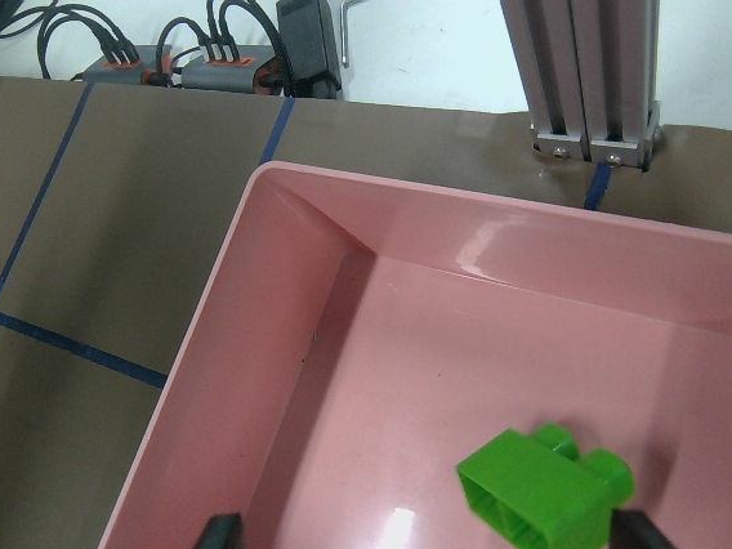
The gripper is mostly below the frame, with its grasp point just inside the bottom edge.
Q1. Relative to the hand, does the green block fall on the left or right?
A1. right

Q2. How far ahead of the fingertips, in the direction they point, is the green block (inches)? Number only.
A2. 4

